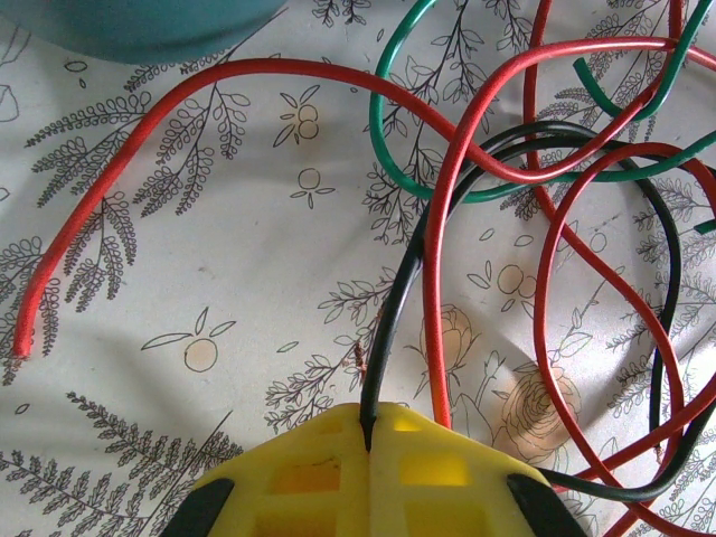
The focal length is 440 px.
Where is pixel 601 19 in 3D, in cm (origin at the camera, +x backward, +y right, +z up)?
(-13.1, 7.3, 7.6)

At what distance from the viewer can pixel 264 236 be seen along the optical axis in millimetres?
111

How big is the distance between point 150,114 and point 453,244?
0.275 feet

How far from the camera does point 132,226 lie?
0.104 metres

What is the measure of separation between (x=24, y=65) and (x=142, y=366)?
2.90 inches

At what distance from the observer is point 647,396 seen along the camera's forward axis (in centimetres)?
13.9

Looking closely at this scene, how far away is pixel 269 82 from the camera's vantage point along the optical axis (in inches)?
4.32

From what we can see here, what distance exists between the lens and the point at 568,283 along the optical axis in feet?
0.431

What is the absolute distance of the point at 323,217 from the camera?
0.373 feet

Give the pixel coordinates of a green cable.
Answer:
(376, 123)

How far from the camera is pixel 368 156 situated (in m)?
0.116

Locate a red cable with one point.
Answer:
(432, 258)

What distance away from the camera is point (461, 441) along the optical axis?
73mm

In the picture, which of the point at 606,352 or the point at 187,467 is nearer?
the point at 187,467

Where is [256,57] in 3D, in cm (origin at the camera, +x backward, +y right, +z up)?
(-10.9, -2.6, 5.3)

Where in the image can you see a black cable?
[405, 280]

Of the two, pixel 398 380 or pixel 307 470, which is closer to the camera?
pixel 307 470

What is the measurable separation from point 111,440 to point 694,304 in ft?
0.580

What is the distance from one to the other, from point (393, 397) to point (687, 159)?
0.105 metres

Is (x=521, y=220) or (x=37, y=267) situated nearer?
(x=37, y=267)
